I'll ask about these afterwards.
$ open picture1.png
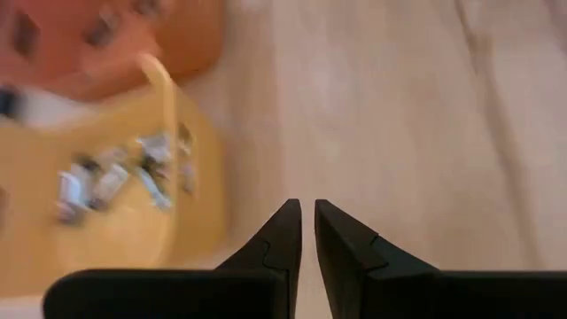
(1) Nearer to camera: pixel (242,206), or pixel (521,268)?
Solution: pixel (521,268)
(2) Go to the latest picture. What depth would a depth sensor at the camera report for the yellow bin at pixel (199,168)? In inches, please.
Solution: 7.9
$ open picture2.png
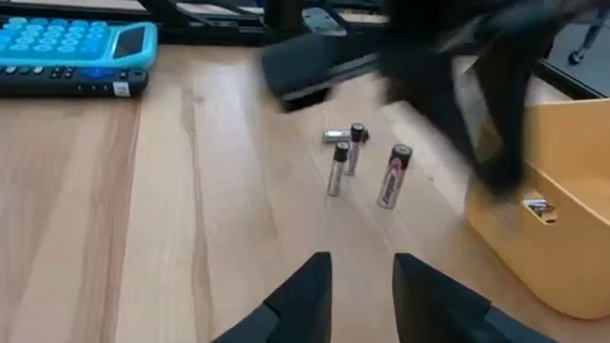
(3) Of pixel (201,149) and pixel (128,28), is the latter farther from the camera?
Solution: Yes.
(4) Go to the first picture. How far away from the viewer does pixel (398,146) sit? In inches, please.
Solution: 7.6
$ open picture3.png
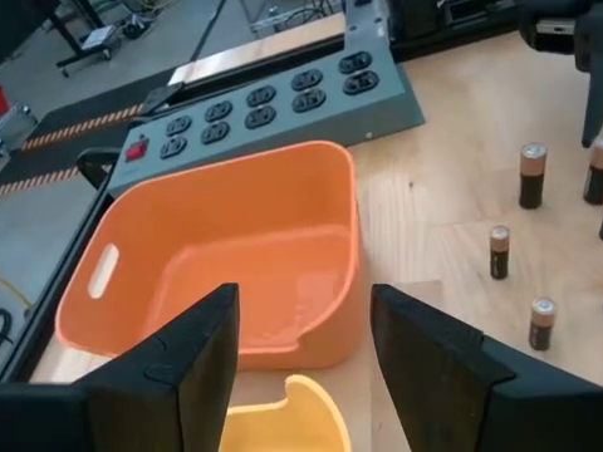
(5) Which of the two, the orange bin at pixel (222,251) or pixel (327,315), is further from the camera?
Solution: orange bin at pixel (222,251)
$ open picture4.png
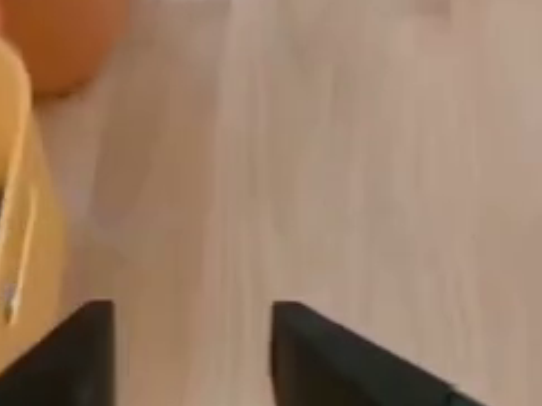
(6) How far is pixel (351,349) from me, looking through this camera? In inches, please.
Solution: 3.6
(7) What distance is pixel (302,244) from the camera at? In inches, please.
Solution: 10.3
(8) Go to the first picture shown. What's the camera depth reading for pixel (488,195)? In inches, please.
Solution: 6.7
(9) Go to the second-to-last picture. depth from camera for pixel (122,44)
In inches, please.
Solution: 155.7
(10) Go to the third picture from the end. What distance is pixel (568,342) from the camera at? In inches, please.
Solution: 8.6
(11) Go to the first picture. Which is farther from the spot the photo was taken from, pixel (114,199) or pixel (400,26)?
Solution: pixel (114,199)
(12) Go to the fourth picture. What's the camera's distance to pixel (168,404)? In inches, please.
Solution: 9.2
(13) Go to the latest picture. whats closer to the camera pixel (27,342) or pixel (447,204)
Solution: pixel (27,342)
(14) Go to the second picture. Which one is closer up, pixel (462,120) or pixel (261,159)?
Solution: pixel (462,120)
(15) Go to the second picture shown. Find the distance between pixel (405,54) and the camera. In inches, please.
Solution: 6.8
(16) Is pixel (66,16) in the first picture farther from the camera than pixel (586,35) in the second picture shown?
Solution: No.
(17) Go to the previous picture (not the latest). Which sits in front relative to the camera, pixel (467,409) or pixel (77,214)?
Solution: pixel (467,409)
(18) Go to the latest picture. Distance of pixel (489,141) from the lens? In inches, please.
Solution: 10.9
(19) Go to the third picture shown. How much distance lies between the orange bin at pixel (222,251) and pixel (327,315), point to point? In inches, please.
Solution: 7.1
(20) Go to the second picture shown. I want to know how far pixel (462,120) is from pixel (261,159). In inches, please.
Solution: 7.6
